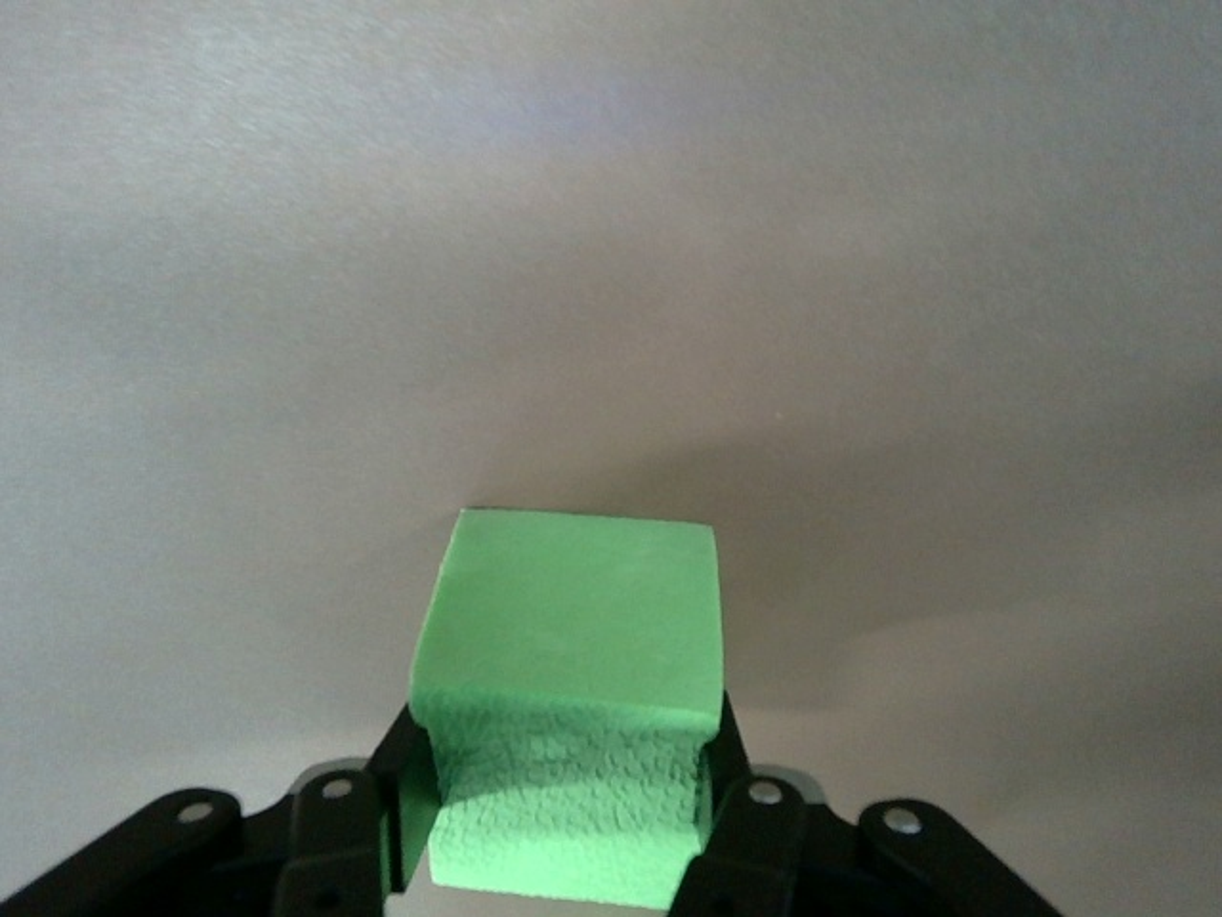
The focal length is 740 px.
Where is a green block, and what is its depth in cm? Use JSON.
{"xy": [566, 673], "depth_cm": 13.1}
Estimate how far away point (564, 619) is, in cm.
14.3
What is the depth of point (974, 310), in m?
0.146
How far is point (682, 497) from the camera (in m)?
0.172
